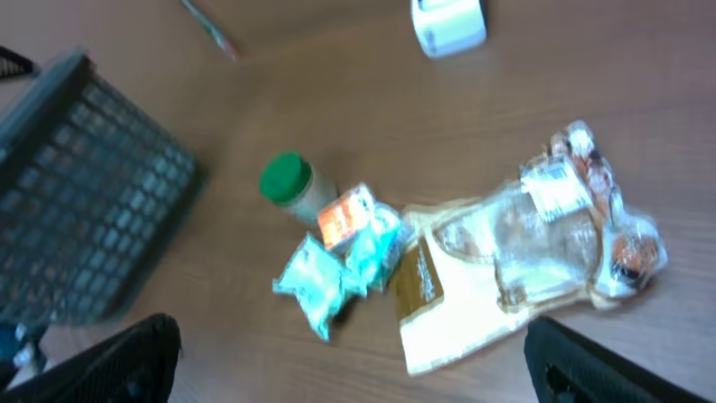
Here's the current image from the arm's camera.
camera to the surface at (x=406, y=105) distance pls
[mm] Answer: 508 mm
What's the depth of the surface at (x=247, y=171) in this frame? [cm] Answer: 65 cm
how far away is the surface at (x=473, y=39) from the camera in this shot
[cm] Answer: 48 cm
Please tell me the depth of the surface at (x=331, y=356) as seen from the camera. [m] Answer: 0.38 m
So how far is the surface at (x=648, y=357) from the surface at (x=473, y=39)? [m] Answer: 0.40 m
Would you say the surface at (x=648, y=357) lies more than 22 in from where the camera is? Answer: Nope
